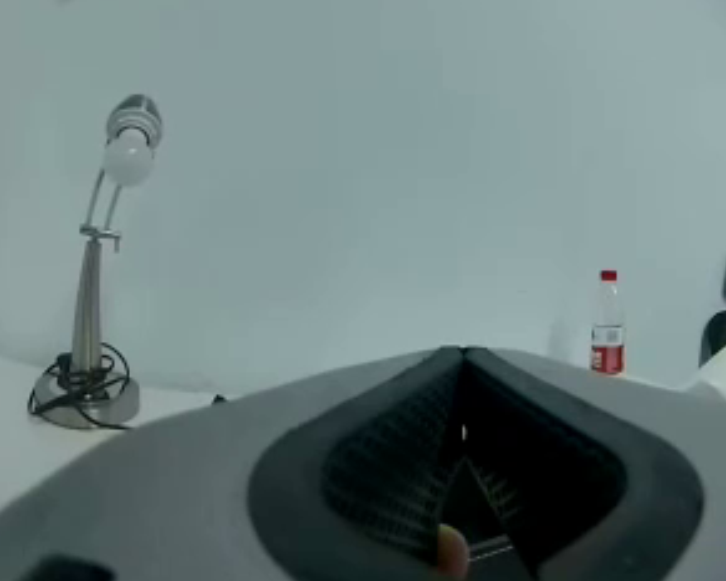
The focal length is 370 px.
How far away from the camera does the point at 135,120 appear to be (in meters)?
0.347

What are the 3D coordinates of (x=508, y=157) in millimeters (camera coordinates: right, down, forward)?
(290, -261, 681)

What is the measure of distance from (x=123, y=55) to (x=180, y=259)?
1.303 feet

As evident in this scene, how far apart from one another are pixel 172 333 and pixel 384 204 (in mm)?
428

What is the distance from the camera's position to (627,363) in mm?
772

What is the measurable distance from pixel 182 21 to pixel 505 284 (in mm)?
815

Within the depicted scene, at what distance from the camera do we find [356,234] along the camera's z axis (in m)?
0.667

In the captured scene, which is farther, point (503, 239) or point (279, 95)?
point (503, 239)

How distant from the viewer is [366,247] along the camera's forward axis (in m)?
0.672

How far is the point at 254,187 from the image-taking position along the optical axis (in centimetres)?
64.0

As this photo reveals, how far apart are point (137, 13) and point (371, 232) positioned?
2.065 ft

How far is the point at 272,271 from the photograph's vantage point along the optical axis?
661mm

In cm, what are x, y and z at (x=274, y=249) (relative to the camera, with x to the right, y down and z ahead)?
(-15.1, -6.6, 65.7)

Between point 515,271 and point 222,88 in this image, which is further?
point 515,271

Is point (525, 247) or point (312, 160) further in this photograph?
point (525, 247)

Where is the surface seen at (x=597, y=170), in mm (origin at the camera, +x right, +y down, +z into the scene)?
(530, -252, 709)

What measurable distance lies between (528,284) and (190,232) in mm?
632

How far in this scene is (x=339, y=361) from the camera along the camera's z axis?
0.690 m

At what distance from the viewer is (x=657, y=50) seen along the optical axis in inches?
27.30

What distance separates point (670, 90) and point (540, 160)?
54.8 cm

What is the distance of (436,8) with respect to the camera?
2.049ft
